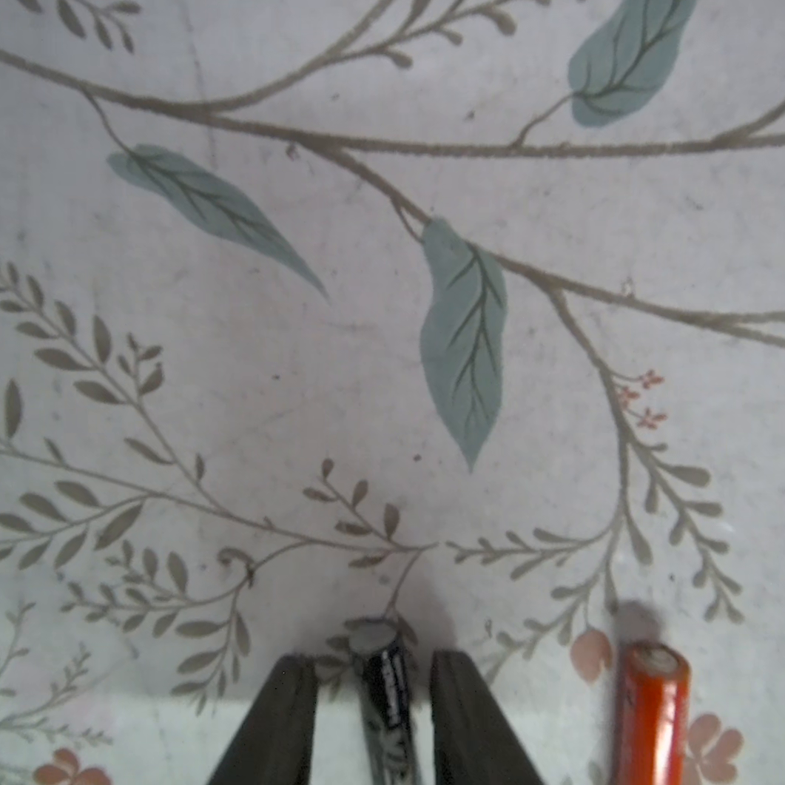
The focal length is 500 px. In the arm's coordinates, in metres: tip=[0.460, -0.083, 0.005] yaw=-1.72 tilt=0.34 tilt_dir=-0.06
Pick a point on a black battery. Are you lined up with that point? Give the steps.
Black battery: at (389, 720)
Where the gripper would land: (386, 679)
Offset right in the picture ≈ 0.000 m
Offset up in the picture ≈ -0.003 m
Picture right, in the arm's axes = (cos(yaw), sin(yaw)) = (cos(-1.72), sin(-1.72)) = (-0.149, -0.989)
Picture up, in the arm's axes = (-sin(yaw), cos(yaw)) = (0.989, -0.149)
Move = offset right · picture right + offset up · picture up = 0.000 · (-0.149, -0.989) + (-0.003) · (0.989, -0.149) = (-0.003, 0.000) m
New position = tip + move = (0.460, -0.083) + (-0.003, 0.000) = (0.457, -0.083) m
Length of the move = √((-0.003)² + 0.000²) = 0.003 m
Lined up (within 0.02 m)? 0.003 < 0.02, so yes
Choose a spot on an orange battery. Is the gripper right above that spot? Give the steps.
Orange battery: at (650, 736)
Where the gripper would land: (386, 679)
Offset right in the picture ≈ 0.048 m
Offset up in the picture ≈ -0.006 m
Picture right, in the arm's axes = (cos(yaw), sin(yaw)) = (cos(-1.72), sin(-1.72)) = (-0.149, -0.989)
Picture up, in the arm's axes = (-sin(yaw), cos(yaw)) = (0.989, -0.149)
Move = offset right · picture right + offset up · picture up = 0.048 · (-0.149, -0.989) + (-0.006) · (0.989, -0.149) = (-0.013, -0.047) m
New position = tip + move = (0.460, -0.083) + (-0.013, -0.047) = (0.447, -0.130) m
Length of the move = √((-0.013)² + (-0.047)²) = 0.049 m
Lined up (within 0.02 m)? 0.049 ≥ 0.02, so no
